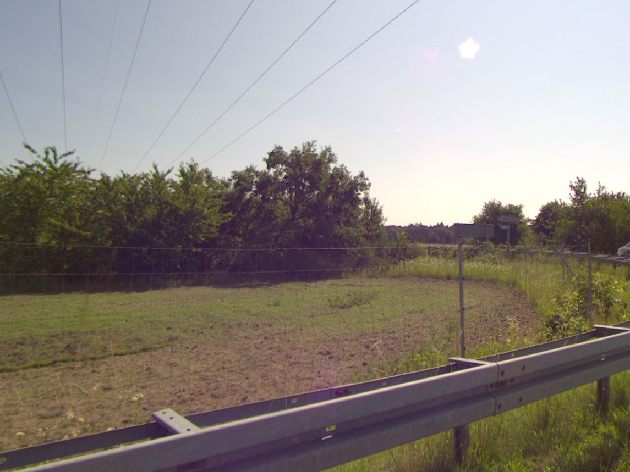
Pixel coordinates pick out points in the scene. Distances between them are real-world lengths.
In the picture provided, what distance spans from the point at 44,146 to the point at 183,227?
6986 millimetres

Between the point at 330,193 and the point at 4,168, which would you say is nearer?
the point at 4,168

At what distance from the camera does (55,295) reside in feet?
70.2

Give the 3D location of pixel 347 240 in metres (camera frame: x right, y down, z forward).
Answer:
(1.88, 0.28, 30.91)

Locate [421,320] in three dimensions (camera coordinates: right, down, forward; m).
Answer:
(2.92, 2.21, 14.76)

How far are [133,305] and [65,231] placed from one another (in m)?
7.70

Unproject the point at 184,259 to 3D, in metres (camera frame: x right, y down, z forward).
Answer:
(-6.16, 1.08, 26.17)

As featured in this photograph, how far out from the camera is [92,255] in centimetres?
2557

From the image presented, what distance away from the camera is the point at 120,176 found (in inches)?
1023

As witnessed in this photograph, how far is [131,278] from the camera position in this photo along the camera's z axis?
26.5 m

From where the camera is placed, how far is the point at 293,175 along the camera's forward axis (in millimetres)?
29522

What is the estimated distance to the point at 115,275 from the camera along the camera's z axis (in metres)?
26.7

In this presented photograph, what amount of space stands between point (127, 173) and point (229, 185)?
22.3 feet

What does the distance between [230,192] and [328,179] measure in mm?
5649

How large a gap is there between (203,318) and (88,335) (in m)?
3.09

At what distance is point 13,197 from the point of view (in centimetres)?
2666

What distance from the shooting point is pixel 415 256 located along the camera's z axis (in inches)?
1354

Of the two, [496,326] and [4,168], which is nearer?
[496,326]

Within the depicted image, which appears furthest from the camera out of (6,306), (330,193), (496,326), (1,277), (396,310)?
(330,193)

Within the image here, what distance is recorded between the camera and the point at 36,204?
2606 cm

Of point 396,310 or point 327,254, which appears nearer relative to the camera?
point 396,310

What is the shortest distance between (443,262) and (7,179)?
21.9m

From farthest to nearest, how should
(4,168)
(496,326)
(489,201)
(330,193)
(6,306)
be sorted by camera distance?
(489,201) → (330,193) → (4,168) → (6,306) → (496,326)
